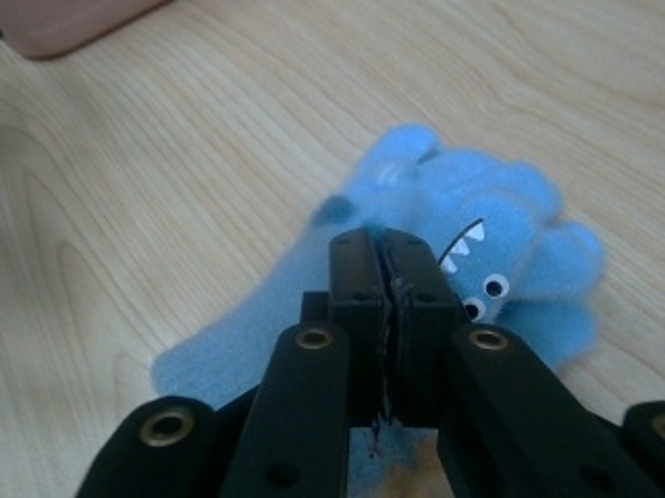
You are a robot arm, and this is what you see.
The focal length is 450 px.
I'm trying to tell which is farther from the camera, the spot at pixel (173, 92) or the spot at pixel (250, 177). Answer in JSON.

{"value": "spot at pixel (173, 92)"}

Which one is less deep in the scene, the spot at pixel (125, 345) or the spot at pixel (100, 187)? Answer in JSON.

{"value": "spot at pixel (125, 345)"}

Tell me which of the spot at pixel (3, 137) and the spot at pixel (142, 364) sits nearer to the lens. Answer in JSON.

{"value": "spot at pixel (142, 364)"}

